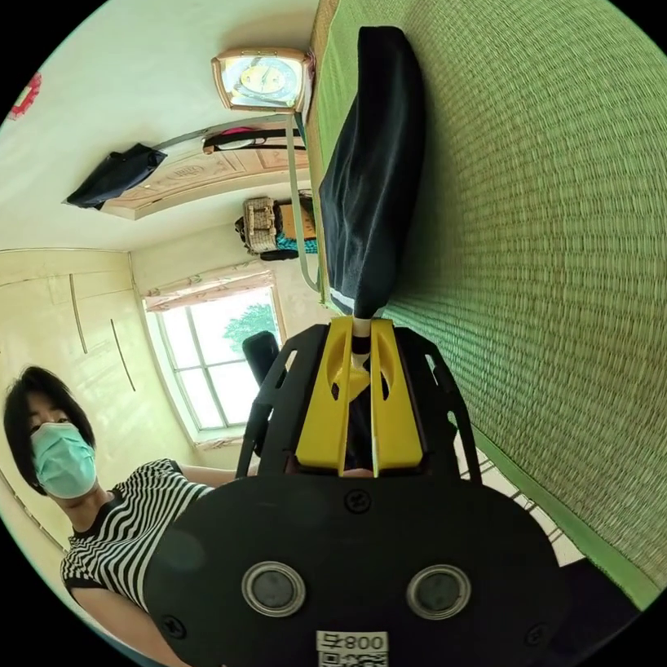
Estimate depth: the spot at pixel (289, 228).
8.4ft

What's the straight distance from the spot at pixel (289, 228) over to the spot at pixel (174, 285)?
7.1ft

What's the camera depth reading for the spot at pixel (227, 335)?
12.6ft

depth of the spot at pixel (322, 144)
2.1ft

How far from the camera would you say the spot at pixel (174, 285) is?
10.3ft

